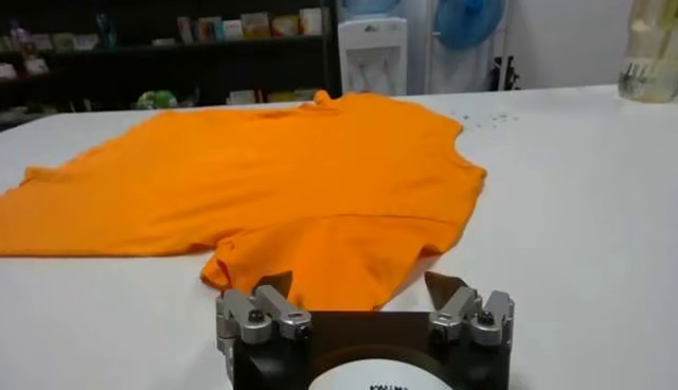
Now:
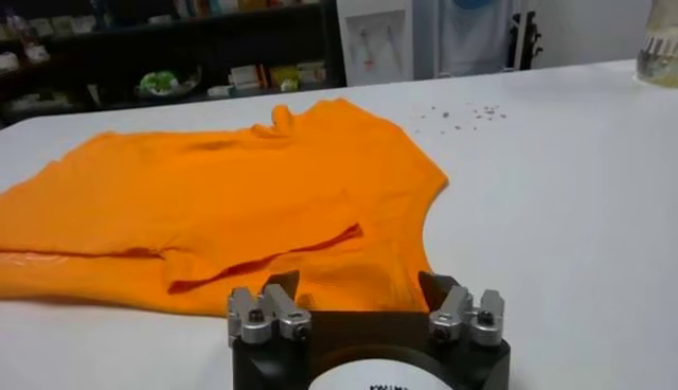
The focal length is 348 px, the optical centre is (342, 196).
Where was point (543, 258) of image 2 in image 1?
[573, 208]
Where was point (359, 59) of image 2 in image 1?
[356, 88]
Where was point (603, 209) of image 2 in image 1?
[612, 178]
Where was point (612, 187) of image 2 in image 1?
[616, 165]
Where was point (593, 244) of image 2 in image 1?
[610, 199]
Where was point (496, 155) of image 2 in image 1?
[515, 145]
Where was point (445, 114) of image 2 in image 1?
[465, 117]
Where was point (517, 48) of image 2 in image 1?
[499, 86]
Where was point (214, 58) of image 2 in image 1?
[213, 81]
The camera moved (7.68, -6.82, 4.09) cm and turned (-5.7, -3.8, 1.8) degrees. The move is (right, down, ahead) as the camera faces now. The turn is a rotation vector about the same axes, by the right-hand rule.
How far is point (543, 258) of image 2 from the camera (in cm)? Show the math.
In image 1: (573, 208)
Lens distortion: small
Corrected for the turn = (573, 208) rotated by (5.7, 3.8, -1.8) degrees = (608, 165)
Disparity in y = 165 - 258 = -93 px
Pixels from centre = 165 - 196 = -31 px
Depth = (focal length × move down - pixels from centre × move ahead) / disparity = (348 × (-6.82) - (-31) × 4.09) / (-93) = (-2373.36 - (-126.79)) / (-93) = -2246.57 / (-93) = 24.2 cm
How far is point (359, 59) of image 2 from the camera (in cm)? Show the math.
In image 1: (356, 88)
Lens distortion: small
Corrected for the turn = (356, 88) rotated by (5.7, 3.8, -1.8) degrees = (376, 47)
Disparity in x = 376 - 359 = 17 px
Pixels from centre = 376 - 342 = 34 px
Depth = (focal length × move right - pixels from centre × move ahead) / disparity = (348 × 7.68 - 34 × 4.09) / 17 = (2672.64 - 139.06) / 17 = 2533.58 / 17 = 149.0 cm
